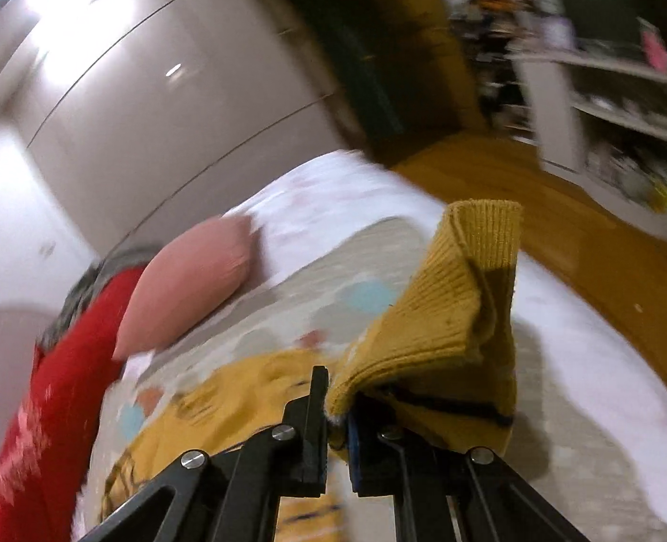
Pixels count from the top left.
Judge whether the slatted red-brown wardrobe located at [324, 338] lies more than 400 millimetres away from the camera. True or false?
can't see any slatted red-brown wardrobe
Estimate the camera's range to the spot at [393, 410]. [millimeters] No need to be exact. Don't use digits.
eighty-six millimetres
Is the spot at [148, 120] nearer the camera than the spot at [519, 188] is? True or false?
false
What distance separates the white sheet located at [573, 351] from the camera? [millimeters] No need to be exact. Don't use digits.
one hundred ninety-six millimetres
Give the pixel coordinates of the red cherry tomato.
not in this picture
